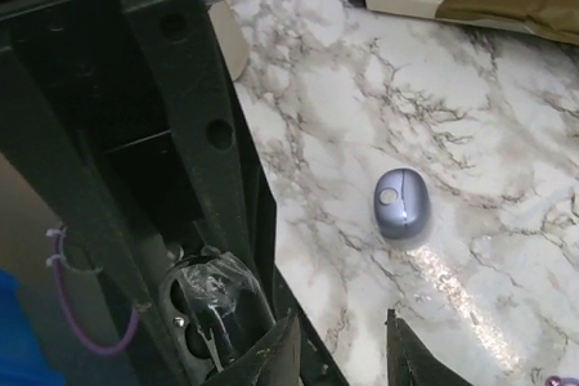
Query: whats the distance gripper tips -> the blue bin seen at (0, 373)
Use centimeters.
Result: roughly 38 centimetres
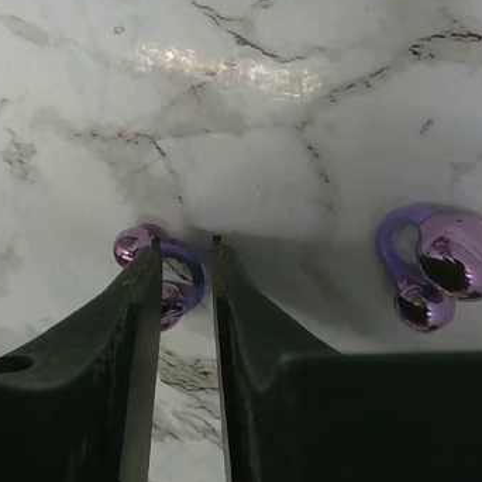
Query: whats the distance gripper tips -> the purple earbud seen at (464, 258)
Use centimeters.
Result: roughly 7 centimetres
